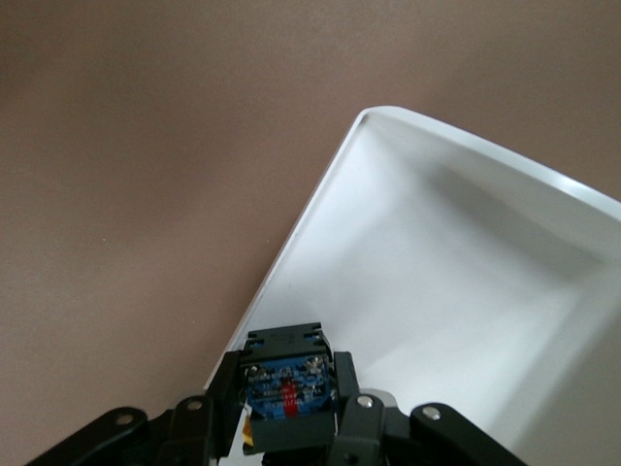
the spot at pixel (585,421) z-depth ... 6.9in
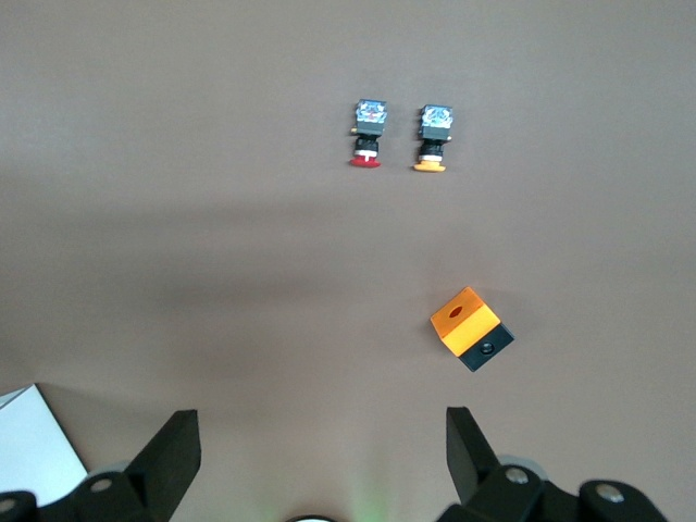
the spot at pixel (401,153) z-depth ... 21.3in
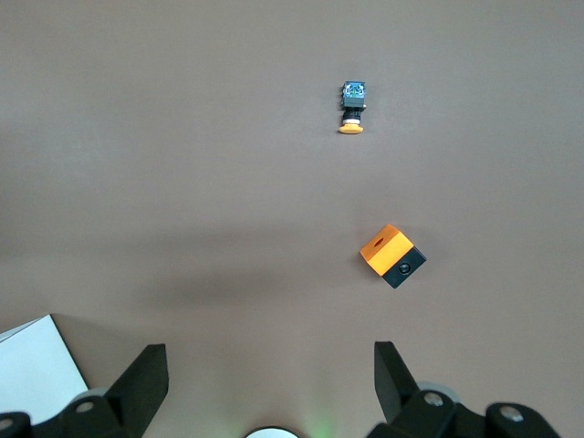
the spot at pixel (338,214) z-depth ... 24.5in
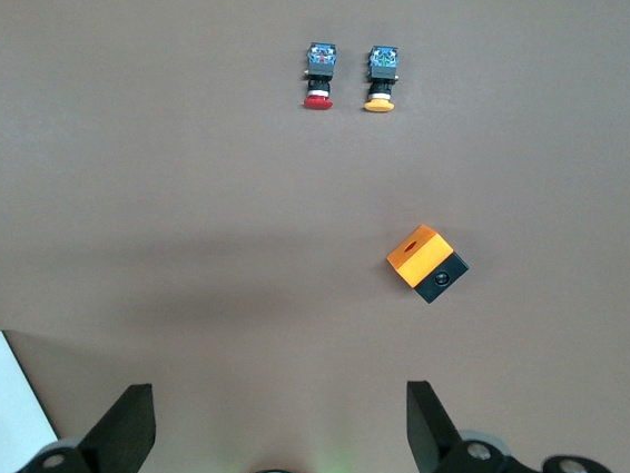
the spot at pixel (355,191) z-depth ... 24.0in
